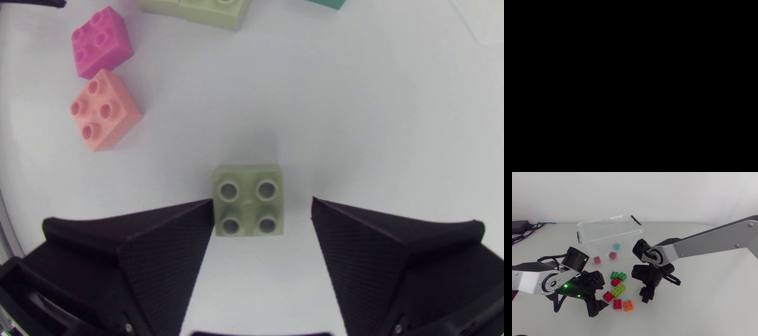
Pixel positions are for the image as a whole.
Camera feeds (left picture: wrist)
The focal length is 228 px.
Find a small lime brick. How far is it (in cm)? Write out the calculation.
Pixel: (248, 201)
Edges: (213, 201), (283, 199)
Span in pixels = √((283 - 213)² + (201 - 199)²) = 70 px
True span ≈ 3.2 cm
Depth = focal length · true span / span in pixels = 228 · 3.2 / 70 = 10.4 cm
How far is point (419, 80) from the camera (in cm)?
12.0
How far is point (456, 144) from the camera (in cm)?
12.4
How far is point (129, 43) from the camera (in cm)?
10.4
